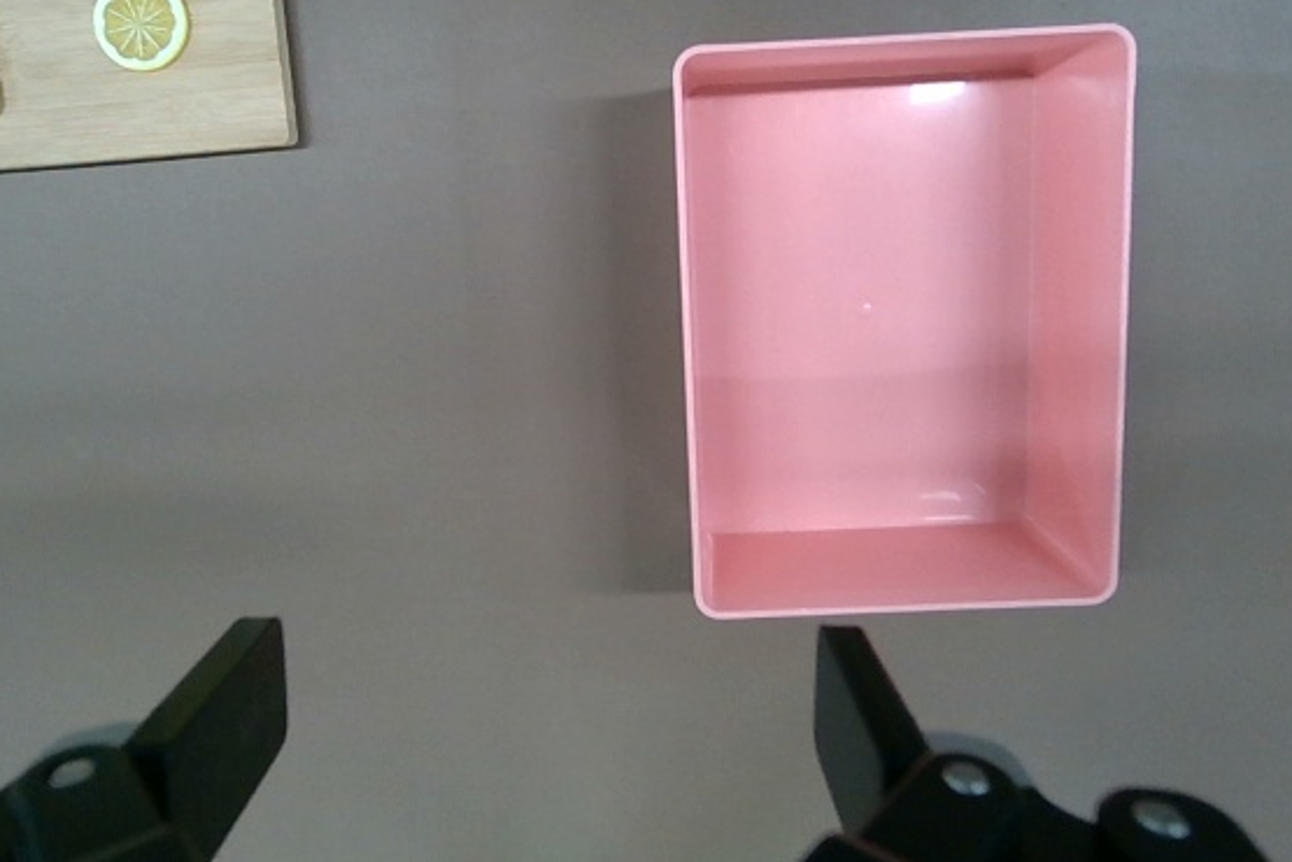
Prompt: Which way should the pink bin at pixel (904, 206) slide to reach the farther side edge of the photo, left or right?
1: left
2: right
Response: 1

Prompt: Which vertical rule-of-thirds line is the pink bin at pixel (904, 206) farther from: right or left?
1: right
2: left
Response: 2

